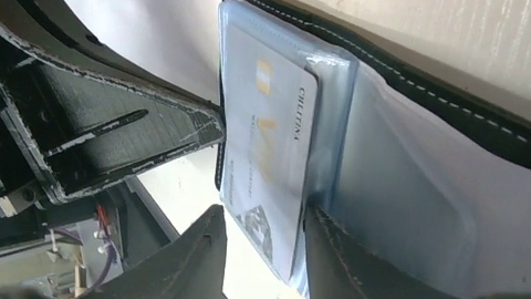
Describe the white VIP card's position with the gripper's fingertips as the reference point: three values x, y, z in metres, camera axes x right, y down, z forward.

(0.003, -0.039, 0.000)

